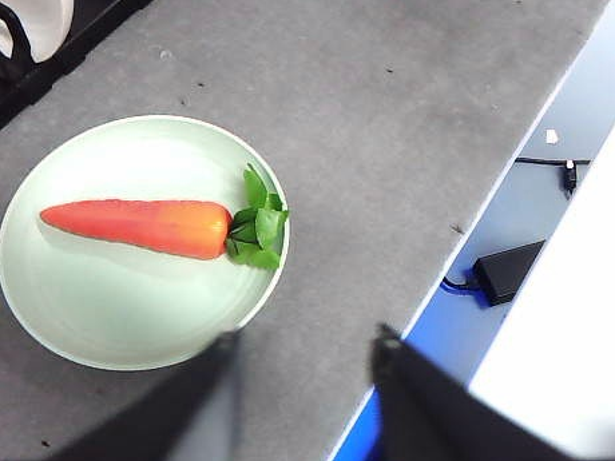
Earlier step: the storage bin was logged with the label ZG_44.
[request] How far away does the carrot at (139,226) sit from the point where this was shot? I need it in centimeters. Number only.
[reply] 42
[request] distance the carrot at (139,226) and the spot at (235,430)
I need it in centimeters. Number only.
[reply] 15
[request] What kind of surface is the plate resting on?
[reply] It is resting on a flat grey surface with small dark specks.
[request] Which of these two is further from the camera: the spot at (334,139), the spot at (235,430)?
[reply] spot at (334,139)
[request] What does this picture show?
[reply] An orange carrot with green leaves lies on a pale green plate on a grey surface, with blurry dark gripper fingers at the bottom edge.
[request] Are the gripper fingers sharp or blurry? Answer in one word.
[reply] Blurry
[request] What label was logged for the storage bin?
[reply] ZG_44
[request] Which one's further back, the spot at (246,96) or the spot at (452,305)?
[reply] spot at (452,305)
